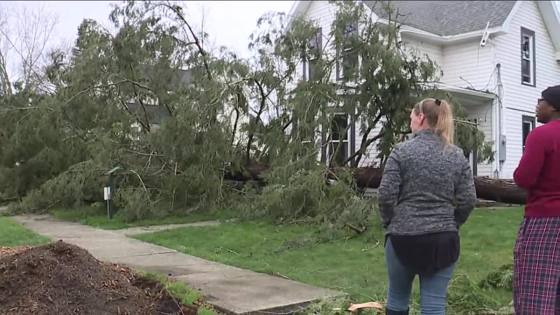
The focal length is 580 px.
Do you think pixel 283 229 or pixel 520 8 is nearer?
pixel 283 229

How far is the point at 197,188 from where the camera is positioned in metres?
11.0

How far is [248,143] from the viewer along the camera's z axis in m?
11.8

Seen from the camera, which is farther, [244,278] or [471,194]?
[244,278]

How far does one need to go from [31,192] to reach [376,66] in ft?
26.2

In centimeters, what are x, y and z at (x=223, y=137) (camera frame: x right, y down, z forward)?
(-103, -36, 1053)

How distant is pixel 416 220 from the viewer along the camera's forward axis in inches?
125

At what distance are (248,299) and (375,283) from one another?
56.1 inches

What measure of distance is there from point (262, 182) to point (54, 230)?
402 cm

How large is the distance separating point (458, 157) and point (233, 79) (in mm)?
7989

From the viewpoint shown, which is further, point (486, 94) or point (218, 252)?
point (486, 94)

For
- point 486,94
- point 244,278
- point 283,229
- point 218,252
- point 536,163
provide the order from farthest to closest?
point 486,94, point 283,229, point 218,252, point 244,278, point 536,163

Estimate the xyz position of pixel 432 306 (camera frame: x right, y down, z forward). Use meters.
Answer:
(0.88, 0.85, 3.34)

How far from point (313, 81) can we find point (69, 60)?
627 cm

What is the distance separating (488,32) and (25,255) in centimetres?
1356

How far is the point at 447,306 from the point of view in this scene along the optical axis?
15.4ft

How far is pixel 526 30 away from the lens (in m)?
16.9

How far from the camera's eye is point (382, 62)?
10055 millimetres

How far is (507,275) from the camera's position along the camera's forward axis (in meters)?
5.27

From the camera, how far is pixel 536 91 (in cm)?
1714

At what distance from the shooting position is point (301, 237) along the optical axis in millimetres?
8305

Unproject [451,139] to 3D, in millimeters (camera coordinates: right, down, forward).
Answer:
(1000, -106, 3383)

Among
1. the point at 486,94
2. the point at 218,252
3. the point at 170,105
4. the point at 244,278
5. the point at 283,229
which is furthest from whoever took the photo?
the point at 486,94
